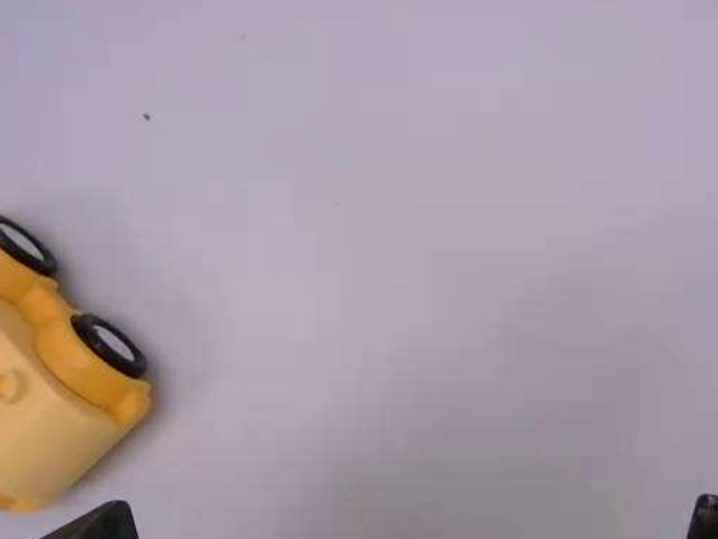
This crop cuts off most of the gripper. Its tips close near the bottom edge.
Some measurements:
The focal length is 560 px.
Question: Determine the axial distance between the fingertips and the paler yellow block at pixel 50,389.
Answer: 62 millimeters

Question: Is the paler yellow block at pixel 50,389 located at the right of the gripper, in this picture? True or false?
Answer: false

